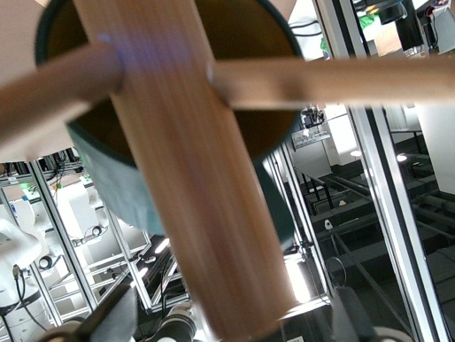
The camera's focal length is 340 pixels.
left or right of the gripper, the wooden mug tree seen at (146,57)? left
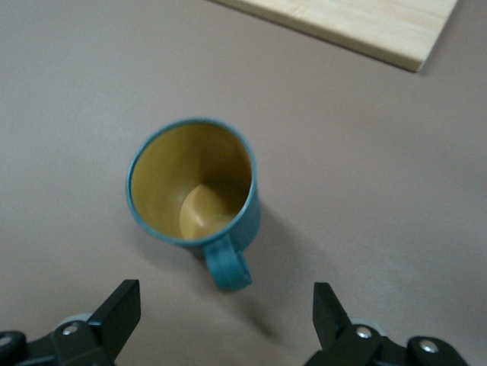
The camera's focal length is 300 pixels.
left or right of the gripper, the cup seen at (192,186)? left
